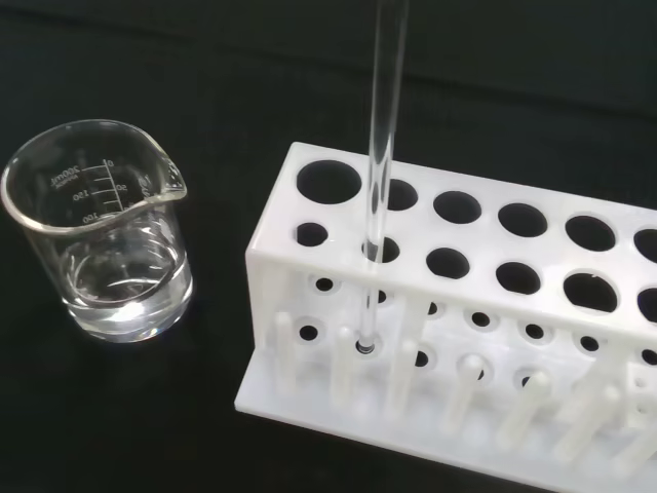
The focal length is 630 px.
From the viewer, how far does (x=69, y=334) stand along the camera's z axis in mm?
331

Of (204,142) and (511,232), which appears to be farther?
(204,142)

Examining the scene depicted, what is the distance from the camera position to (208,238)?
1.228 feet

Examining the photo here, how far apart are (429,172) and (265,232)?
8.3 centimetres

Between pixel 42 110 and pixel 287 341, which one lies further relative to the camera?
pixel 42 110

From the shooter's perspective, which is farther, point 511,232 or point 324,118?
point 324,118

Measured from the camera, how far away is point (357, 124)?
17.42 inches

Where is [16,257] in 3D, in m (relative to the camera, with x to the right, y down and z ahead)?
(-0.179, 0.006, 0.360)

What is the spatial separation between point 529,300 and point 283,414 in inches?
5.09

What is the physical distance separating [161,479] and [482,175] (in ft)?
0.876

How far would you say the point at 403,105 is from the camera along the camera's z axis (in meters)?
0.457

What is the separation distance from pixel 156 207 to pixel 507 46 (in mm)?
347

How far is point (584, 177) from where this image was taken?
1.368 ft

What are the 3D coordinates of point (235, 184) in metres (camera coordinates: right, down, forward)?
(-0.062, -0.041, 0.403)

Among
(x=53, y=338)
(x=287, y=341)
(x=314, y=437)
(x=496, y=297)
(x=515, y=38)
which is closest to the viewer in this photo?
(x=496, y=297)

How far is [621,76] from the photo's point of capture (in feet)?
1.596

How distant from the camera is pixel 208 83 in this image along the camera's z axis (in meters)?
0.464

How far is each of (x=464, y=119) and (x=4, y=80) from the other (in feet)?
1.090

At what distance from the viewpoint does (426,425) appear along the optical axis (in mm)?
300

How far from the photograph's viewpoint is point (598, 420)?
0.838 feet

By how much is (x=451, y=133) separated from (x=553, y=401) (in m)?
0.205

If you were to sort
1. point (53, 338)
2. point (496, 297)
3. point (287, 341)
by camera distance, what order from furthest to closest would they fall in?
1. point (53, 338)
2. point (287, 341)
3. point (496, 297)

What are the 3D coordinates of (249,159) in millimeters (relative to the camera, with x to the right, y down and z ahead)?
(-54, -59, 417)
